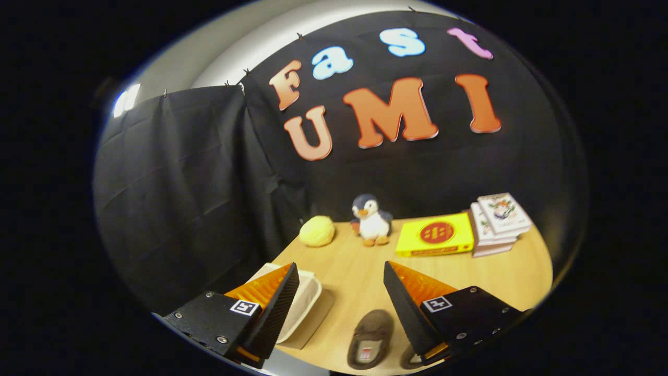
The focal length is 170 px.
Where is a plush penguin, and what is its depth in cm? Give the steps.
Pixel: (372, 225)
Endpoints: (356, 219), (391, 221)
Span in the image = sqrt((391 - 356)^2 + (221 - 219)^2) = 35 px
True span ≈ 13.3 cm
Distance = focal length * true span / span in the image = 170 * 13.3 / 35 = 64.6 cm
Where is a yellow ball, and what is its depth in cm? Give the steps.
Pixel: (316, 233)
Endpoints: (299, 231), (334, 231)
Span in the image = 334 - 299 = 35 px
True span ≈ 15.4 cm
Distance = focal length * true span / span in the image = 170 * 15.4 / 35 = 74.8 cm
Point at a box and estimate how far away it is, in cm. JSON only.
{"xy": [439, 235], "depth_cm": 46.5}
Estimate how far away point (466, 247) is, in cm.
38.4
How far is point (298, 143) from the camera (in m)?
1.012
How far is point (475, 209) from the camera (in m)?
0.443
